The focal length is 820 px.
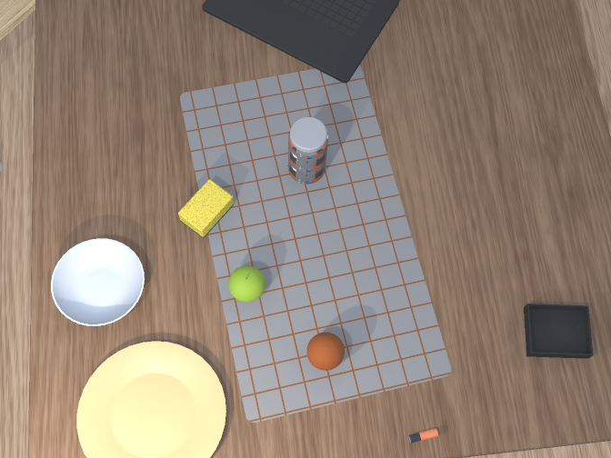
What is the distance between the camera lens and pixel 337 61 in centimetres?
168.1

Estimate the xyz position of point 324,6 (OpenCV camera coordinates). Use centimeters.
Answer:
(3.9, -46.6, 172.8)

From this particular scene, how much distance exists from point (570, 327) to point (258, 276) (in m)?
0.579

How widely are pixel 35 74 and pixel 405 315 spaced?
87.5 cm

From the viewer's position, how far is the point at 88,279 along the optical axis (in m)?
1.510

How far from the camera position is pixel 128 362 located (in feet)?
4.753

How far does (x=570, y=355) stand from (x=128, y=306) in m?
0.794

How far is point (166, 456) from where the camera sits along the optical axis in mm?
1400

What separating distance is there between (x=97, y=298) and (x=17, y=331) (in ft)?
2.599

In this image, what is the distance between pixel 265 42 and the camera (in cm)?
170.1

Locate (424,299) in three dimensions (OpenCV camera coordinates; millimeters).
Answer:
(219, 130, 1515)

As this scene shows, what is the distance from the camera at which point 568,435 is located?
1.432m

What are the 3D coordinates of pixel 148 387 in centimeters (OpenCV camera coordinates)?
(-27.2, 27.6, 144.2)

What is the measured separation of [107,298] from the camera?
58.98 inches

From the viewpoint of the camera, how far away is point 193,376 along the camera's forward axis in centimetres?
144.4

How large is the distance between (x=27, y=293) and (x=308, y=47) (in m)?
1.061

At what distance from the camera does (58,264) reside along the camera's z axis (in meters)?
1.484

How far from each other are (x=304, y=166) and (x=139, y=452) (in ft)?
1.890
